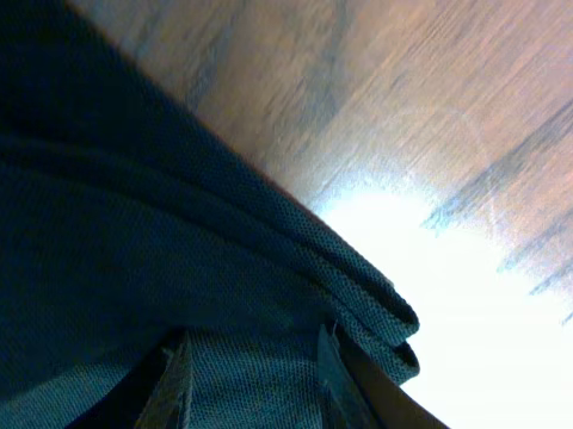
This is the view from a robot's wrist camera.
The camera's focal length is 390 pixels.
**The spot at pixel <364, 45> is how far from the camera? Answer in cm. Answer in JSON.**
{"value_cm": 7.9}

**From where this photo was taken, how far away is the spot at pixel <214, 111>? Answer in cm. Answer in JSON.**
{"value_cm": 7.9}

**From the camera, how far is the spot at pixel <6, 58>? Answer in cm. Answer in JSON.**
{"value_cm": 7.0}

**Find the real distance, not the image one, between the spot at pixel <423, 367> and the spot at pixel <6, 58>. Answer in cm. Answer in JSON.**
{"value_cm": 12.4}

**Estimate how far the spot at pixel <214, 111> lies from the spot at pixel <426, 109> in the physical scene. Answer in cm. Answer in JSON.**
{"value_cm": 4.5}

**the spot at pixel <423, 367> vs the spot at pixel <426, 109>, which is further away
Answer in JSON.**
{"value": "spot at pixel <423, 367>"}

